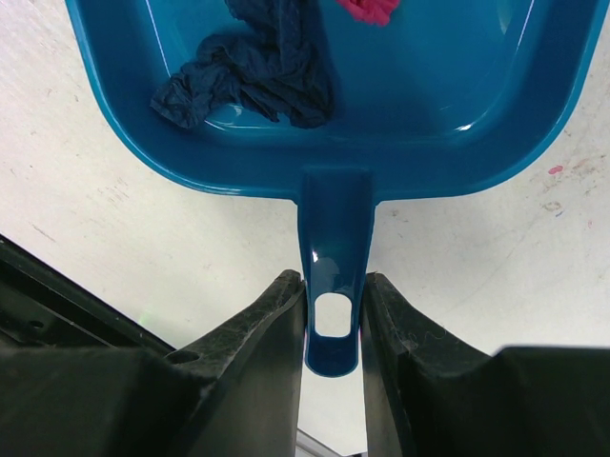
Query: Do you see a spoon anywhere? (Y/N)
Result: N
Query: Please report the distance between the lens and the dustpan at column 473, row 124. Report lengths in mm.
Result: 121 millimeters
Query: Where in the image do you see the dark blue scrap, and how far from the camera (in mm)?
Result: column 254, row 81, 118 millimeters
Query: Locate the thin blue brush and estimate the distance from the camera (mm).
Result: I can't find the thin blue brush in this picture.
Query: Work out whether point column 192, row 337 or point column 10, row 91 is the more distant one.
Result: point column 192, row 337
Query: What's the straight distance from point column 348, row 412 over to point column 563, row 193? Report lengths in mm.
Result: 233 millimeters
